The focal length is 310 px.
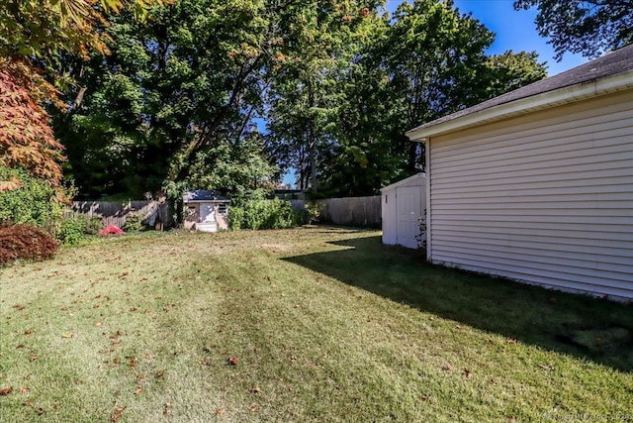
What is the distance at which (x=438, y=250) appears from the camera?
22.0 ft

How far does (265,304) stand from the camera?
449 centimetres

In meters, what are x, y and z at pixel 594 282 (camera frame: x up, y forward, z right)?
(-1.01, 4.32, 3.93)

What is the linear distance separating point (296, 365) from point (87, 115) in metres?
15.3

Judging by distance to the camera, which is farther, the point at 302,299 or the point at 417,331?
the point at 302,299

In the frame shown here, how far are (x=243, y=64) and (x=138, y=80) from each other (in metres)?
4.60

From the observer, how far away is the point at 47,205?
30.8 feet

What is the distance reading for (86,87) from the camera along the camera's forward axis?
13.8 metres

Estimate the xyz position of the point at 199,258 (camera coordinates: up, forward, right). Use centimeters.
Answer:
(-124, 813, -311)

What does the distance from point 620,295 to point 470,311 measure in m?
2.06

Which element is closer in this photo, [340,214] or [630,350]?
[630,350]

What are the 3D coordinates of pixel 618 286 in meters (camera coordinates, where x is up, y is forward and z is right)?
(-1.01, 4.11, 4.05)

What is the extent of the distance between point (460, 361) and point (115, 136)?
15322 millimetres

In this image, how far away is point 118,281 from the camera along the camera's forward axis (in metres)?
5.91

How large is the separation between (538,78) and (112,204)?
2528 cm

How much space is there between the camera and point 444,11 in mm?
18328

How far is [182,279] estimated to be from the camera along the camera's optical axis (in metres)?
5.96

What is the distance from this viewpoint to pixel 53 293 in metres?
5.21

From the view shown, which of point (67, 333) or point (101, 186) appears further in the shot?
point (101, 186)

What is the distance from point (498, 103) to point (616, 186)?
2120mm

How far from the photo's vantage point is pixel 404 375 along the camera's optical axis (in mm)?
2619

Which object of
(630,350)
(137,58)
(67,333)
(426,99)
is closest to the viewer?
(630,350)

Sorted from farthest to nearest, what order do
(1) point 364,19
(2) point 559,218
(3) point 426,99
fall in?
(3) point 426,99, (1) point 364,19, (2) point 559,218
